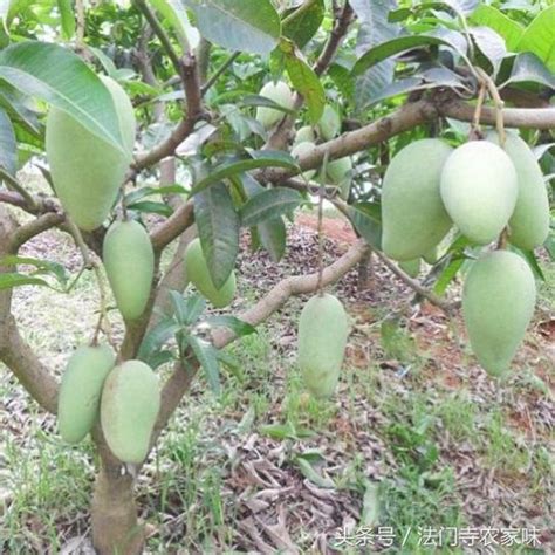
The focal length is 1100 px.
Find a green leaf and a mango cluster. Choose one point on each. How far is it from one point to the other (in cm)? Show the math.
Green leaf: pixel (246, 166), depth ≈ 134.0 cm
Mango cluster: pixel (480, 217), depth ≈ 102.5 cm
Offset across the image ≈ 24.0 cm
Depth offset = 134.0 - 102.5 = 31.5 cm
Total distance = √(offset across the image² + depth offset²) = √(24.0² + 31.5²) = 39.6 cm
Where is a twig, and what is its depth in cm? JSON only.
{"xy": [219, 73], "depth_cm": 131.1}
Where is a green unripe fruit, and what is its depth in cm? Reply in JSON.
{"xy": [88, 162], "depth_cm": 110.1}
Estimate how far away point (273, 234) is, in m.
1.610
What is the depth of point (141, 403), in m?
1.344
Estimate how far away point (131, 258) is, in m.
1.308
